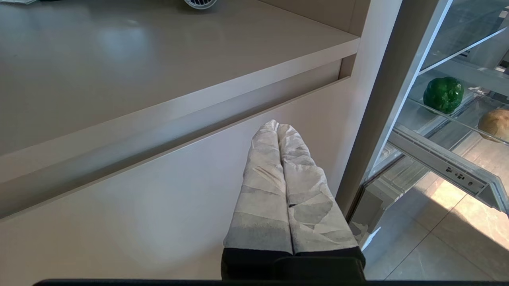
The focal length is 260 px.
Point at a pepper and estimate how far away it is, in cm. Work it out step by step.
Pixel: (443, 95)
Edges: (437, 109), (451, 77)
Size in the image = sqrt((451 - 437)^2 + (109 - 77)^2) = 35 px
Physical size ≈ 8.4 cm
Distance = focal length * physical size / size in the image = 260 * 8.4 / 35 = 62.4 cm
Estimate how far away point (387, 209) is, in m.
0.518
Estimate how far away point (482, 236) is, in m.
1.265
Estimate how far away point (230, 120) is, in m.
0.247
